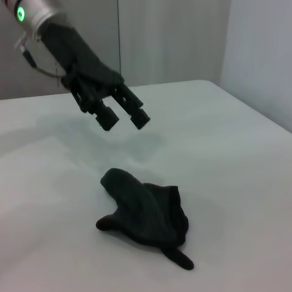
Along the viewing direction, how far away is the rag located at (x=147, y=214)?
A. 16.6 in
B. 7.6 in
A.

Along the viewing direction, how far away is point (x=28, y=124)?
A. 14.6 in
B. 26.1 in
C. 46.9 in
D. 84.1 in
B.

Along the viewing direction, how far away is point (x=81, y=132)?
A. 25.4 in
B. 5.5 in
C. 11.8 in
A.

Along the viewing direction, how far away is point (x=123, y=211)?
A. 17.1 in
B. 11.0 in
A.

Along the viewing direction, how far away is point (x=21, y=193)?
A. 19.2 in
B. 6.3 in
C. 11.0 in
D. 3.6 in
A.

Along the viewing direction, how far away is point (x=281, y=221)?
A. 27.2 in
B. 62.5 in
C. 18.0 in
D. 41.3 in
C.

